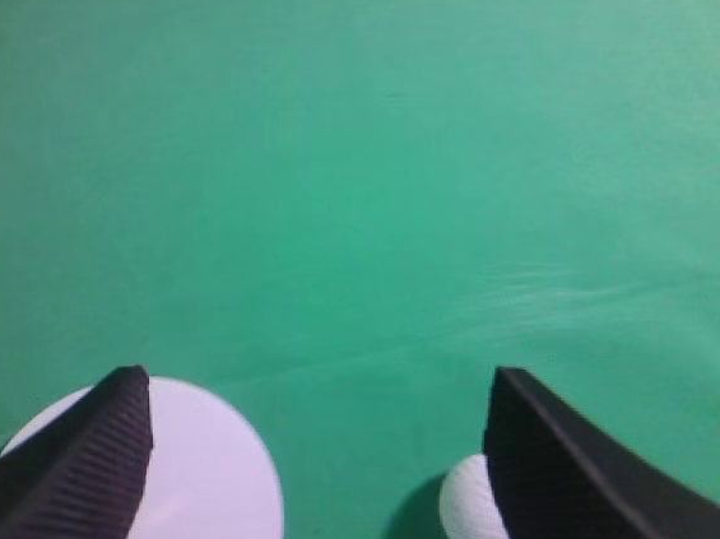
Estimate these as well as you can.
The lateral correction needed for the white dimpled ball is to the right.
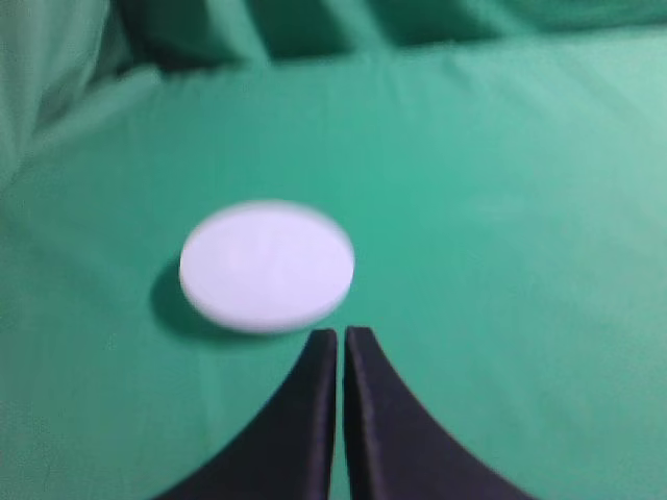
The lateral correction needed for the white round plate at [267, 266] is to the left.
